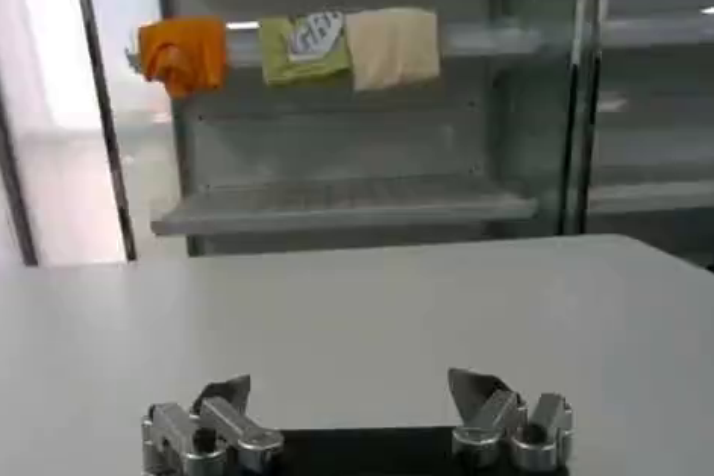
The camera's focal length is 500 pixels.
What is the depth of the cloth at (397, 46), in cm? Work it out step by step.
Physical size: about 18.8 cm
Opposite edges: (350, 52), (437, 42)
Size in the image = sqrt((437 - 350)^2 + (52 - 42)^2) = 88 px
Depth = focal length * physical size / size in the image = 500 * 18.8 / 88 = 106.8 cm
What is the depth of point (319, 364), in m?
0.35
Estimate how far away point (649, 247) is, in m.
0.56
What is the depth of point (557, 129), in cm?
106.3
